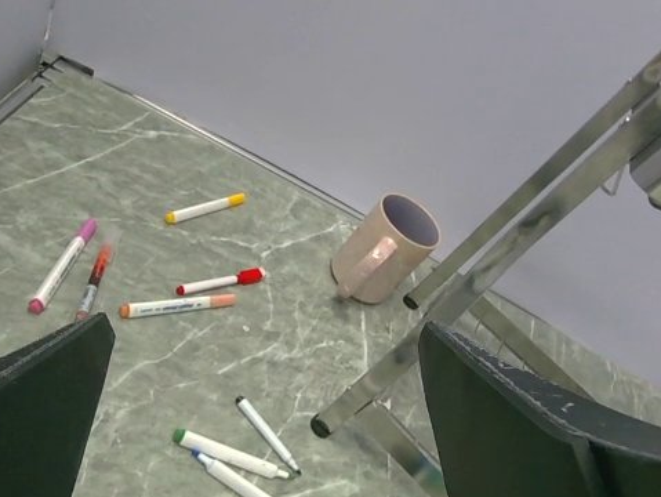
- Estimate how far from the lens the spot at pixel (602, 55) is. (Unit: centimetres) A rough figure will do. Use a full sentence.
- The scene depth at the spot at pixel (602, 55) is 65 cm.
- I want to know how far the spot at pixel (491, 2) is from the spot at pixel (344, 246). (Unit: centimetres) A rough figure will do. Use a full sentence.
- The actual distance between the spot at pixel (491, 2) and the spot at pixel (344, 246) is close to 32 cm.
- camera to the spot at pixel (344, 246) distance pls
(Unit: centimetres) A rough figure will do. Use a full sentence.
- The distance between the lens and the spot at pixel (344, 246) is 68 cm.
- What is the depth value of the spot at pixel (392, 232)? (Unit: centimetres) A rough figure will do. Use a full sentence.
- The spot at pixel (392, 232) appears at a camera distance of 61 cm.
- Now determine: the spot at pixel (491, 2) or the spot at pixel (640, 124), which is farther from the camera? Use a full sentence.
- Between the spot at pixel (491, 2) and the spot at pixel (640, 124), the more distant from the lens is the spot at pixel (491, 2).
- Need to know if the spot at pixel (645, 169) is further from the camera than the spot at pixel (649, 265). Answer yes or no.
- No.
- What is the Euclidean distance between the spot at pixel (602, 55) and the spot at pixel (392, 232)? (Unit: centimetres) A rough figure will do. Use a full sentence.
- The 3D distance between the spot at pixel (602, 55) and the spot at pixel (392, 232) comes to 32 cm.
- How far are the spot at pixel (649, 265) and the spot at pixel (645, 169) from each other? (Unit: centimetres) A rough figure will do. Use a full sentence.
- The real-world distance between the spot at pixel (649, 265) and the spot at pixel (645, 169) is approximately 56 cm.
